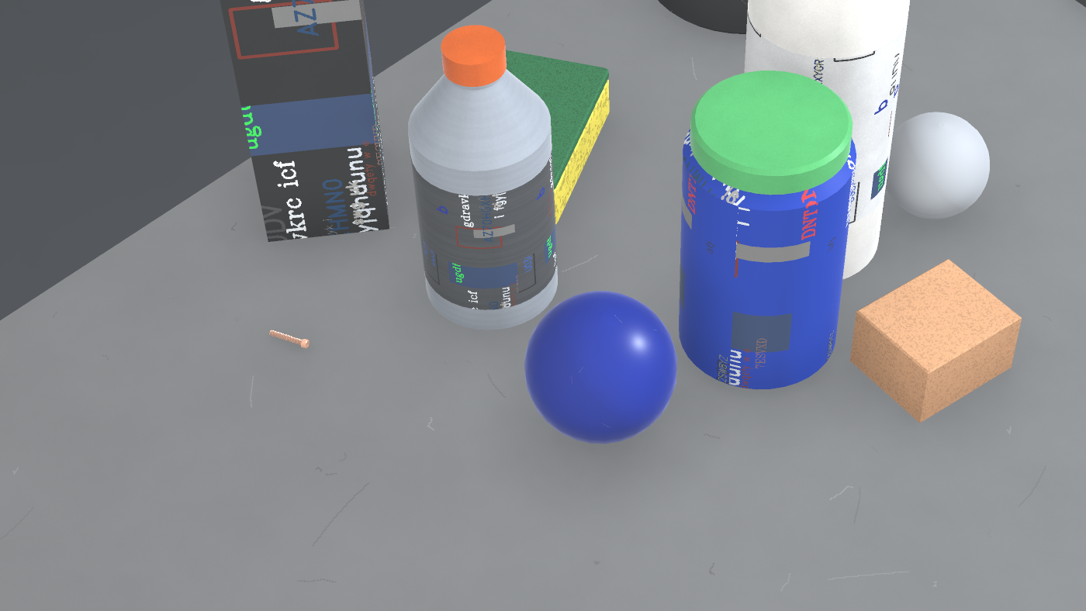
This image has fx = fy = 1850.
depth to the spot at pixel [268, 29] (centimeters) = 90
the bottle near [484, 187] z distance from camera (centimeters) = 88
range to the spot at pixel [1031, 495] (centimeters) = 87
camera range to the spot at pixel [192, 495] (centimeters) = 88
